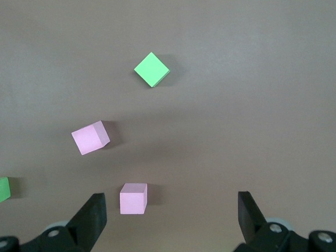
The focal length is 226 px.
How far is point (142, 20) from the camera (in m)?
0.58
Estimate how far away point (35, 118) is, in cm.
61.3
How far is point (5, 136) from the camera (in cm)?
61.9
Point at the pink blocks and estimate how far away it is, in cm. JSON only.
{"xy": [134, 198], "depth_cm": 58.5}
